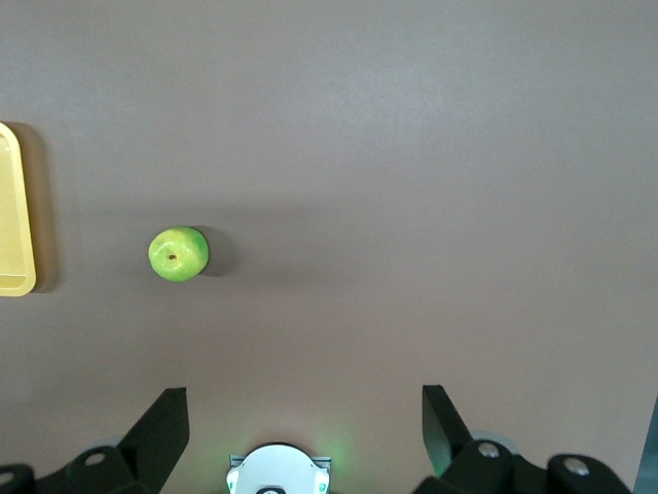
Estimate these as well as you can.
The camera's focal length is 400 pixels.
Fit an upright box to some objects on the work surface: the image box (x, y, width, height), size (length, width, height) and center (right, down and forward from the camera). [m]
1. green apple: [148, 226, 61, 56]; [0.075, 0.073, 0.070]; [-0.217, 0.004, 0.595] m

